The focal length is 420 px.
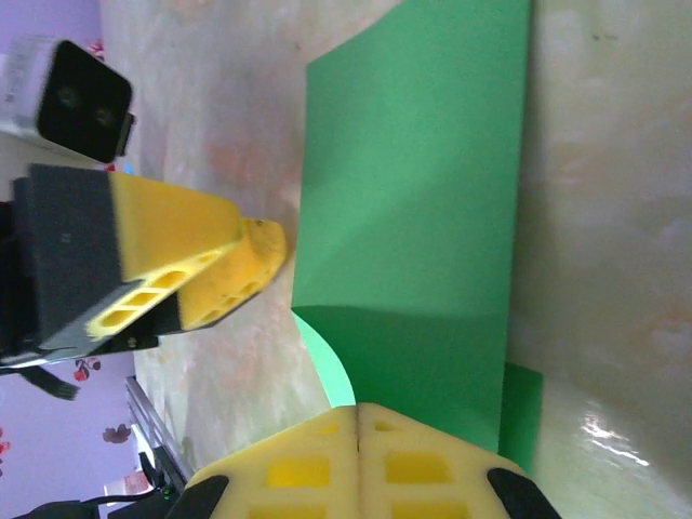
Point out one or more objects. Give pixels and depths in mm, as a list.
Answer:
- paper (422, 216): 125 mm

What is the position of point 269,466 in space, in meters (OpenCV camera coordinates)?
(-0.013, 0.034, 0.069)

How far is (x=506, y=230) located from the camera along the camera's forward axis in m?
0.104

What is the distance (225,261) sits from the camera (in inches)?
7.26

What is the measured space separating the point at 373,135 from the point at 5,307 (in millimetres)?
134

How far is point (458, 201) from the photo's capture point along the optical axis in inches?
4.50

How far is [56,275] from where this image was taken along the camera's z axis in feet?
0.417

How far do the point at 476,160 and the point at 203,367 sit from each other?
28.3 centimetres

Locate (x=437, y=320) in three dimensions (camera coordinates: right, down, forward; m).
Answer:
(0.026, 0.018, 0.122)

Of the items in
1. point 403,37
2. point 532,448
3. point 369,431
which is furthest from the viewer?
point 403,37

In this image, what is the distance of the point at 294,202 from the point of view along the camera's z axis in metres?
0.189

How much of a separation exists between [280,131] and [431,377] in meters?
0.128

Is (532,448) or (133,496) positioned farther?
(133,496)

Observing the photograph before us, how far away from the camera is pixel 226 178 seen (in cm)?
24.9

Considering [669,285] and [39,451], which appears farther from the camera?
[39,451]

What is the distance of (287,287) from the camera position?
0.665ft

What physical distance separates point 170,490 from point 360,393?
381 millimetres

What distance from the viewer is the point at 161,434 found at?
493mm
